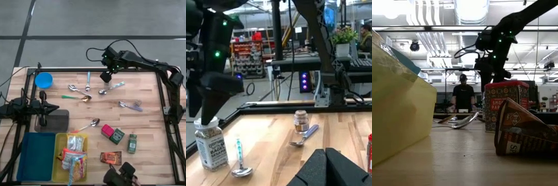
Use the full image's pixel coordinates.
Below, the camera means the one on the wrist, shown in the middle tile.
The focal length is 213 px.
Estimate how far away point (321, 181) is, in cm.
7.1
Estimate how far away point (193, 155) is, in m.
0.514
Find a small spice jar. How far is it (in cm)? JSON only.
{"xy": [211, 150], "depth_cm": 43.4}
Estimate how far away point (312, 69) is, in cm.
117.7
